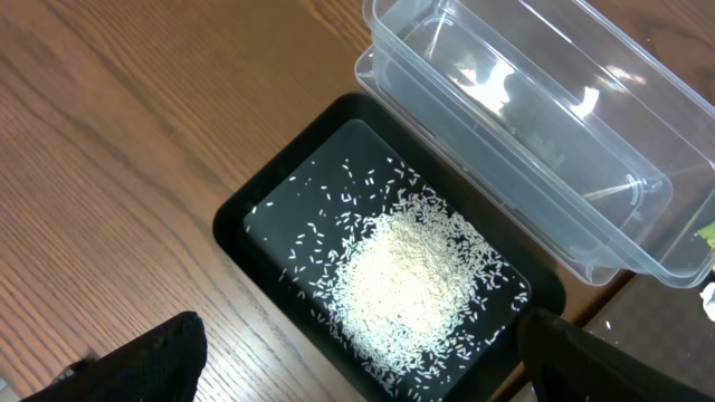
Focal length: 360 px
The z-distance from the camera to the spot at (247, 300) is 13.0 inches.
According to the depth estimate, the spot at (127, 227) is 13.3 inches from the camera.
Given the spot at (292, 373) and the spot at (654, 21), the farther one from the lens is the spot at (654, 21).
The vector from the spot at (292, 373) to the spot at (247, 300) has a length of 3.0 inches.
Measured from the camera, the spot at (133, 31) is 14.6 inches away.
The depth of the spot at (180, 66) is 14.4 inches.
